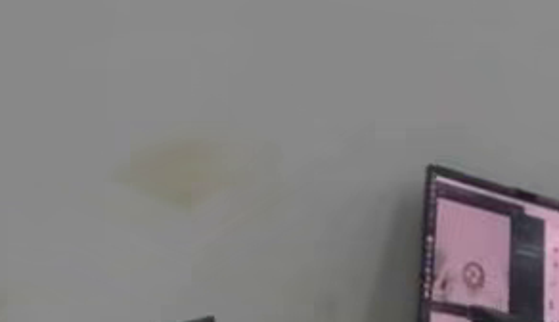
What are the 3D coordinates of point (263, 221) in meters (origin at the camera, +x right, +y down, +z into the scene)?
(-0.017, 0.067, 0.701)

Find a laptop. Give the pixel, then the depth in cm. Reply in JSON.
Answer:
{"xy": [529, 294], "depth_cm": 73.1}

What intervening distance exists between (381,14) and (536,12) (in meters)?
0.225

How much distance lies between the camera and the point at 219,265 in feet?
2.253

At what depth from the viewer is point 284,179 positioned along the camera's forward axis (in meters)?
0.707

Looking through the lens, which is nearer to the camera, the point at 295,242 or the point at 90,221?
the point at 90,221

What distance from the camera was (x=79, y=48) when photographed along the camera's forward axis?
640 mm

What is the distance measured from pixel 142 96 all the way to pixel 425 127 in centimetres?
33.4

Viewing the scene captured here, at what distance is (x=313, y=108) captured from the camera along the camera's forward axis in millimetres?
715

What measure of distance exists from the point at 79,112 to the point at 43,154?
0.054 meters

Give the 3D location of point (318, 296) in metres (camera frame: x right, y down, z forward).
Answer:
(0.046, 0.155, 0.721)

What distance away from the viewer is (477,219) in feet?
2.403

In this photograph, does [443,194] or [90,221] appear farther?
[443,194]

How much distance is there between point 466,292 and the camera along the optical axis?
27.45 inches

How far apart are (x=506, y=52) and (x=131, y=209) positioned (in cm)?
49.8

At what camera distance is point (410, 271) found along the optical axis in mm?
756

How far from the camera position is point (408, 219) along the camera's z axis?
754 millimetres

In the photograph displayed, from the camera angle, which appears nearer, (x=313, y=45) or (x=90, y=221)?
(x=90, y=221)
